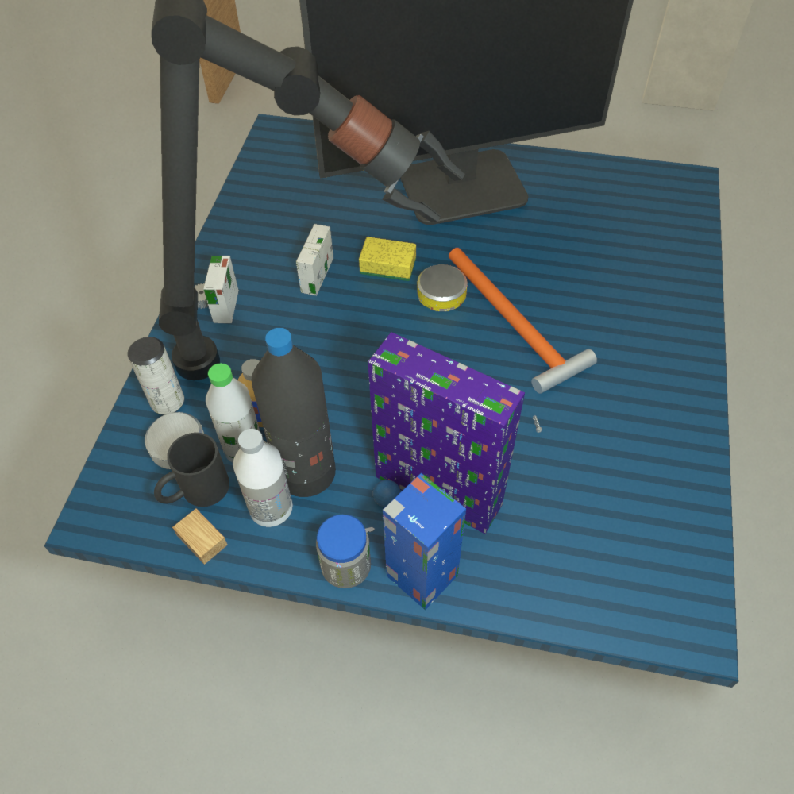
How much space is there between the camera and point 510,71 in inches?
53.87

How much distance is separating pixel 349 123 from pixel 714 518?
2.414 ft

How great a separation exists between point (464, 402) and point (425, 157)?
0.705m

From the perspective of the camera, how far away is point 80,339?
97.16 inches

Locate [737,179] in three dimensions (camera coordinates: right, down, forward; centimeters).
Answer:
(121.1, -77.3, 285.5)

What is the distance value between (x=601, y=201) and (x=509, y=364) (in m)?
0.442

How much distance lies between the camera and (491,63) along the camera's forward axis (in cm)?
134.6

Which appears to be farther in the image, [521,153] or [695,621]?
[521,153]

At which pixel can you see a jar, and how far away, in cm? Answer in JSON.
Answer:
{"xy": [343, 551], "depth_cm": 101.5}

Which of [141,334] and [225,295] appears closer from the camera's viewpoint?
[225,295]

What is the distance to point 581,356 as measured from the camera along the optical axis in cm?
127.8

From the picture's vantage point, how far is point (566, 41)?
53.16 inches

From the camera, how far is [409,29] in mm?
1258

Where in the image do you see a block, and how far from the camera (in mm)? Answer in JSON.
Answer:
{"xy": [200, 536], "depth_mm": 1108}

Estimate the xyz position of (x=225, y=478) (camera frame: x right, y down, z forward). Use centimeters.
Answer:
(-24.7, 11.8, 115.9)

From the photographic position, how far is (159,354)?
1.156 meters

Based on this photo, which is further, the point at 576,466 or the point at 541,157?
the point at 541,157

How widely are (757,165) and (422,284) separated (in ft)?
6.854

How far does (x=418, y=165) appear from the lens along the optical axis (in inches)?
62.19
